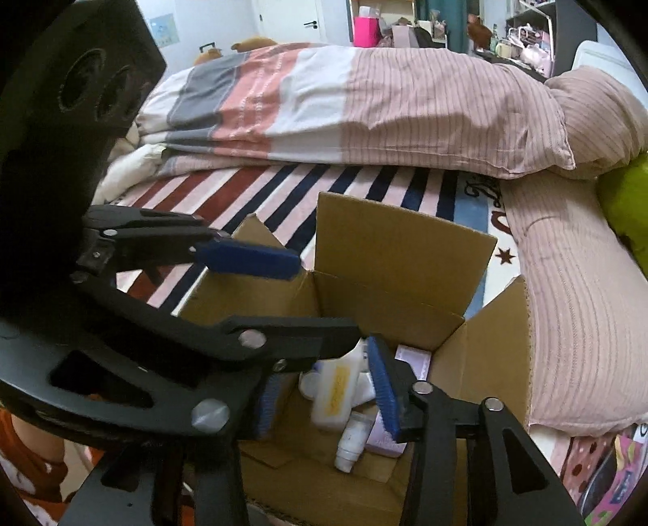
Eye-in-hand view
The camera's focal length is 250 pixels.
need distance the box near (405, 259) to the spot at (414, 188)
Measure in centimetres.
Around 33.1 centimetres

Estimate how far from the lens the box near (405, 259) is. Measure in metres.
Around 0.174 metres

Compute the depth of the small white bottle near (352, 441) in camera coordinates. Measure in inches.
Around 7.8 inches

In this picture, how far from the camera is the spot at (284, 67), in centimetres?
Around 46.1 centimetres

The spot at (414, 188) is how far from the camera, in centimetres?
Around 44.0 centimetres

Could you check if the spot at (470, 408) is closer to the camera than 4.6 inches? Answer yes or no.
Yes

